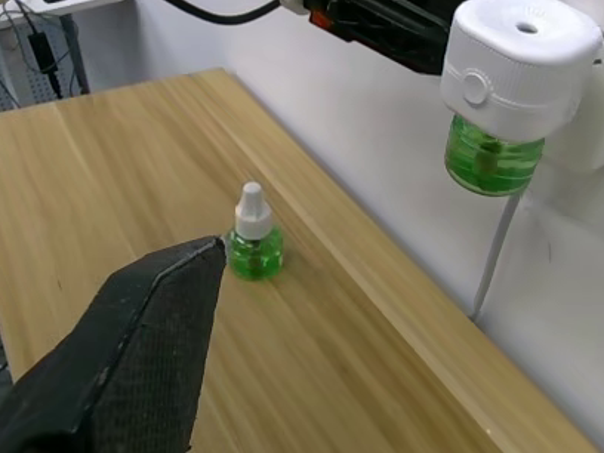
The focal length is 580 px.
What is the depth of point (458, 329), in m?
0.421
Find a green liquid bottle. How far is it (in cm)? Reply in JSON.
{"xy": [492, 166], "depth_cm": 27.4}
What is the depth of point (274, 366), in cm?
39.1
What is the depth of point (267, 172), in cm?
54.9
